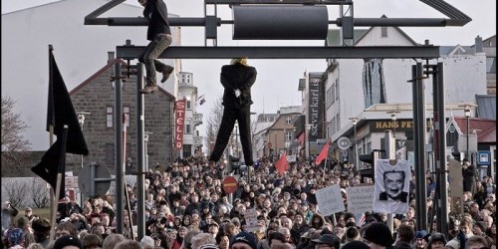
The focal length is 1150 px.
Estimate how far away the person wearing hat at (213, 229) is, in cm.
1572.7
